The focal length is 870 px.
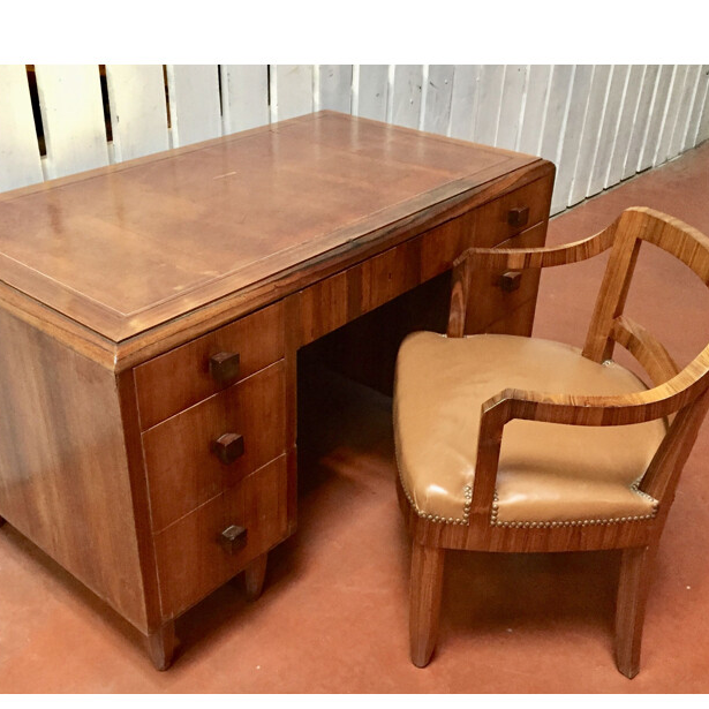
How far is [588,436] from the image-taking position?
1432mm

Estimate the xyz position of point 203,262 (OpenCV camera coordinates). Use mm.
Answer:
(-233, -142, 1336)

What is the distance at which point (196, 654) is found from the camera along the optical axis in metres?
1.52

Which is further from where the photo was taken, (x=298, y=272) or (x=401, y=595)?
(x=401, y=595)

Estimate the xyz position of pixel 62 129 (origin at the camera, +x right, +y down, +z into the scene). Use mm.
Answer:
(-580, -447, 1715)

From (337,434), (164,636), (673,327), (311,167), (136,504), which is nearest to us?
(136,504)

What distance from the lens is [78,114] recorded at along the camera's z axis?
1.73 m

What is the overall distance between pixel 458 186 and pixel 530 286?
1.31 feet

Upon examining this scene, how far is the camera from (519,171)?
1.80m

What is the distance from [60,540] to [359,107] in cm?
147

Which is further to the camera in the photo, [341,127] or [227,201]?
[341,127]

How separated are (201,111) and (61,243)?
71 cm

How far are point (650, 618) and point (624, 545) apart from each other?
1.09ft

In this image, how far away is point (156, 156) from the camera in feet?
5.88

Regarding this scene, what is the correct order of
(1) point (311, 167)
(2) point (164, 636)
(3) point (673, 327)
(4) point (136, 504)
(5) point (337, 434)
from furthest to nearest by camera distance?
(3) point (673, 327), (5) point (337, 434), (1) point (311, 167), (2) point (164, 636), (4) point (136, 504)

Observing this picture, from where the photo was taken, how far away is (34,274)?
1.26m

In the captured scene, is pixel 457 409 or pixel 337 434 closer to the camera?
pixel 457 409

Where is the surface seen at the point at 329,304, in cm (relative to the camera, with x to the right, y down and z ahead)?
(-4, -8, 142)

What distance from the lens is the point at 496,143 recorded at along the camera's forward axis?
10.1 feet

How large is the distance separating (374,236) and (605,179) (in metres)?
2.57

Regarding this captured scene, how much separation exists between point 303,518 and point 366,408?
460 millimetres

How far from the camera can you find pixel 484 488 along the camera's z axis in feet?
4.35

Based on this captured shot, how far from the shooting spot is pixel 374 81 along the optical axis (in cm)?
241
